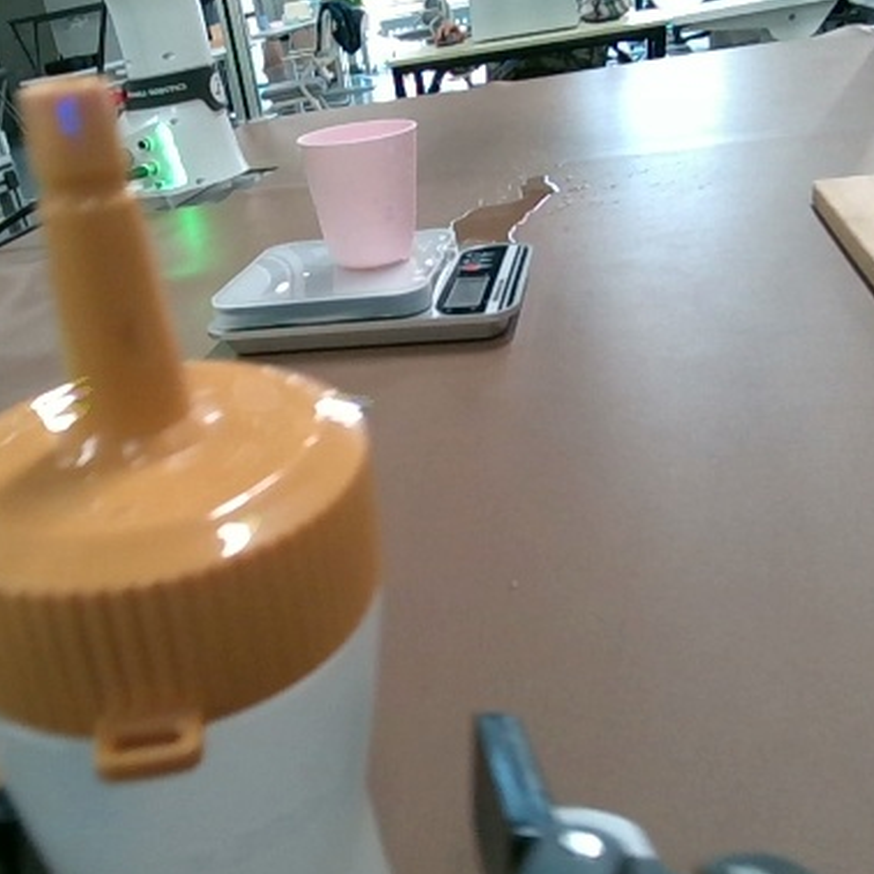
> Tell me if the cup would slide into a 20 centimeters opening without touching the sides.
Yes
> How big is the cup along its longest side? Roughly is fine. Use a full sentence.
From one end to the other, the cup is roughly 10 centimeters.
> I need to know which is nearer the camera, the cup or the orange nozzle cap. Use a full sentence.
Weighing the cup against the orange nozzle cap for camera distance, the nearer is the orange nozzle cap.
